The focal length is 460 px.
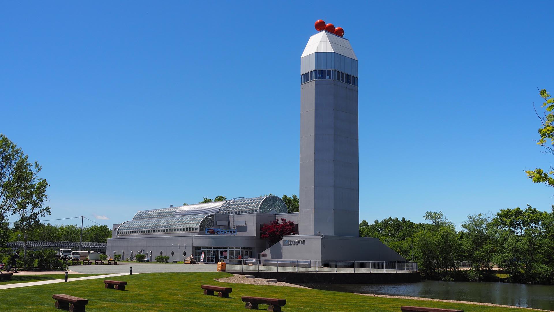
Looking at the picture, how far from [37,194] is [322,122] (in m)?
36.2

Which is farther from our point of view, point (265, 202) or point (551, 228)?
point (265, 202)

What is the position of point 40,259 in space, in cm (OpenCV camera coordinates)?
(-2123, 930, 4100)

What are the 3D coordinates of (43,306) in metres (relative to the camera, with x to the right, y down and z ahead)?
(-9.16, 5.91, 17.95)

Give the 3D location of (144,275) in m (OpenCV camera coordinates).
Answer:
(-10.23, 9.22, 35.34)

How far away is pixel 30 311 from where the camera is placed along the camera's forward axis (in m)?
16.7

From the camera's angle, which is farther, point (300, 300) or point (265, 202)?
point (265, 202)

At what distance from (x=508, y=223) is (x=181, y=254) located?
5019 centimetres

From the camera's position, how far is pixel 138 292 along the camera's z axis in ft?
76.6

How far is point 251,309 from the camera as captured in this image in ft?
63.8

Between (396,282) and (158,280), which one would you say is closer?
(158,280)

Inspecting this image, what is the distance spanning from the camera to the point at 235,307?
19828 millimetres

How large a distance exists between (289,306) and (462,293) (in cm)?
2504

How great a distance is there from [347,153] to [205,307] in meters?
47.4

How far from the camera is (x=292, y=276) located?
149 ft

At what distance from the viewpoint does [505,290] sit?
46.4 metres

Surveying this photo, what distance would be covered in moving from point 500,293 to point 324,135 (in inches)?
1164

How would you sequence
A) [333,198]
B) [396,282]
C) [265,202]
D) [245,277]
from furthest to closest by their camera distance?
[265,202]
[333,198]
[396,282]
[245,277]

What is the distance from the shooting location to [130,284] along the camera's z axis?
90.0ft

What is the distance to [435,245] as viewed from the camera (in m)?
65.6

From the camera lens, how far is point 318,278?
46031 millimetres

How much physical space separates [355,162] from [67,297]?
5209cm

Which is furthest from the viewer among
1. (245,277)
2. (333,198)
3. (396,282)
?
(333,198)
